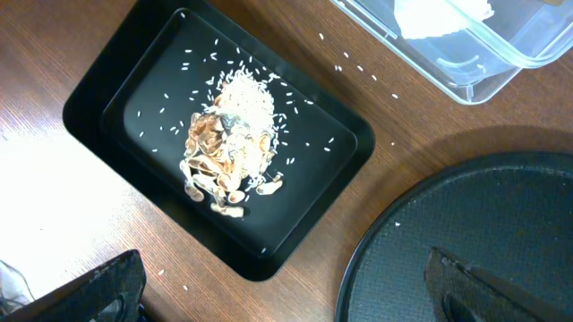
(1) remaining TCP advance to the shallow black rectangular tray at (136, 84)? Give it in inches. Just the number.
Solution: 10.2
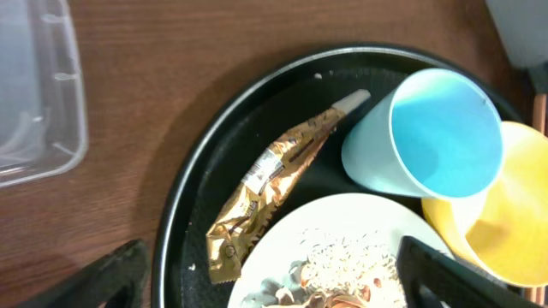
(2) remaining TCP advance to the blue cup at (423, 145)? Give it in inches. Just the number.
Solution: 4.7
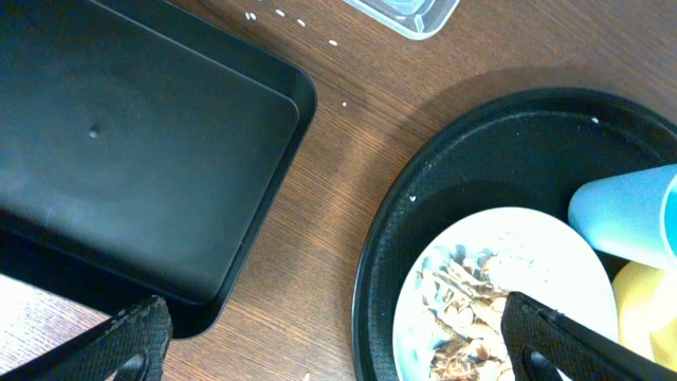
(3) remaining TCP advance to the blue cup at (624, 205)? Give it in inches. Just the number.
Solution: 5.4
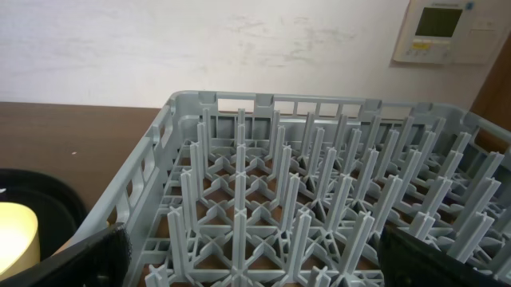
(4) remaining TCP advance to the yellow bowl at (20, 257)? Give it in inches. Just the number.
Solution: 3.1
